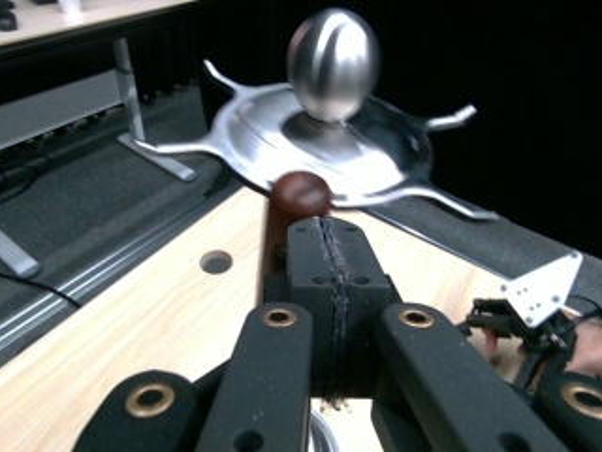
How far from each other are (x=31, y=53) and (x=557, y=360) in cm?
124.7

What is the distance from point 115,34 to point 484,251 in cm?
145.3

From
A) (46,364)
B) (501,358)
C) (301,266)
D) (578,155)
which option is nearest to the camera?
(301,266)

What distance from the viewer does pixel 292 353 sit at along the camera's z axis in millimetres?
62

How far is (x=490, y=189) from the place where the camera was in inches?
59.39

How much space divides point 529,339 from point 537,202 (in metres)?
1.157

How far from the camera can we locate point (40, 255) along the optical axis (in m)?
1.449

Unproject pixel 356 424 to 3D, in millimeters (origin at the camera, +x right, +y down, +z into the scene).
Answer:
(63, 226, 465)

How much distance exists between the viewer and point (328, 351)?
0.269 ft

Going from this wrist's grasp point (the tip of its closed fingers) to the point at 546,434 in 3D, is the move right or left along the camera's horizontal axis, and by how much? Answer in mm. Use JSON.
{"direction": "right", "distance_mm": 23}

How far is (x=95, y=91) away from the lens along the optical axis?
170.3 centimetres

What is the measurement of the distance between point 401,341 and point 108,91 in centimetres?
199.6

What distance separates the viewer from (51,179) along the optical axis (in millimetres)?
1764

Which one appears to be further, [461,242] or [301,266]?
[461,242]

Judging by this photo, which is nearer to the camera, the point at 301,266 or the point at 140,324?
the point at 301,266

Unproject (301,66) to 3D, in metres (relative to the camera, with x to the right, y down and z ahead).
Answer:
(0.000, -0.053, 0.137)

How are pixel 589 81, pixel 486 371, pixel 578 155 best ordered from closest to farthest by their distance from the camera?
pixel 486 371, pixel 589 81, pixel 578 155

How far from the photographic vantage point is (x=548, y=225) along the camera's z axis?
1459 millimetres

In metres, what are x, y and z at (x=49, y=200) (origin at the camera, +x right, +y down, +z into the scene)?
(-1.056, -0.107, 1.669)

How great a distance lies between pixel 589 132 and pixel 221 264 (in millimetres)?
1199

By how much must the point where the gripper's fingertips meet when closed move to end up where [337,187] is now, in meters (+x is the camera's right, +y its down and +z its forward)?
(0.007, -0.021, 0.027)

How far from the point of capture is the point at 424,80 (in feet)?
4.646

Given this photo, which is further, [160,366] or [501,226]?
[501,226]

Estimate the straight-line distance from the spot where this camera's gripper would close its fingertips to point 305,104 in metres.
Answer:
0.059

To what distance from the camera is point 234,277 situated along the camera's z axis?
60.6cm

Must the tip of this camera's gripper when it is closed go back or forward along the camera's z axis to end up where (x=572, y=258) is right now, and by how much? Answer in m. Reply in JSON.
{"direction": "forward", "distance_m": 0.308}

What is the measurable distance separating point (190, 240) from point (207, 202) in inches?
44.57
